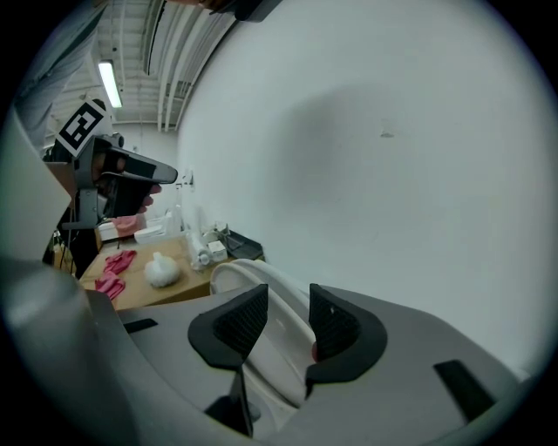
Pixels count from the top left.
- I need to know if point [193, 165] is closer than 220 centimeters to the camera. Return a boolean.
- true
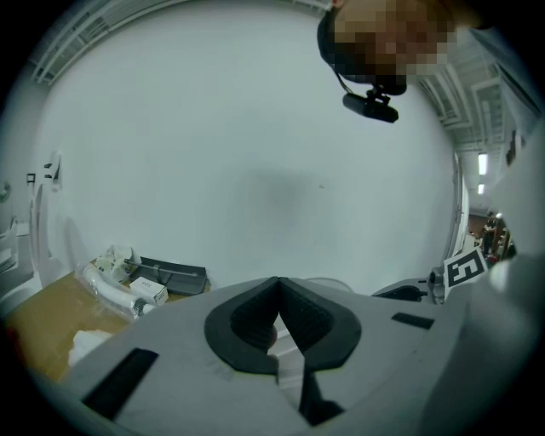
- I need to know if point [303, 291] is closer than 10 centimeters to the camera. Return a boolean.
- true
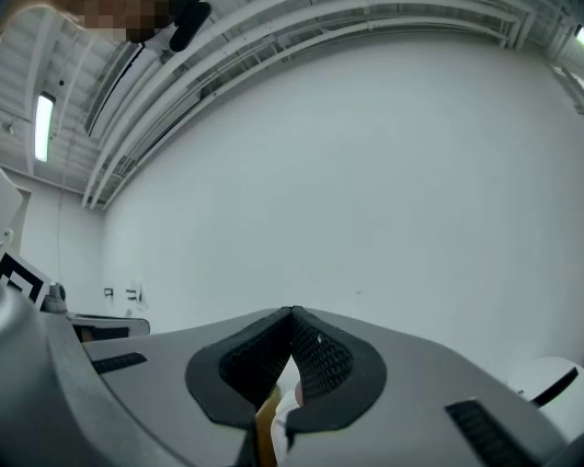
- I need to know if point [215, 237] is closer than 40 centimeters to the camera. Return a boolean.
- false
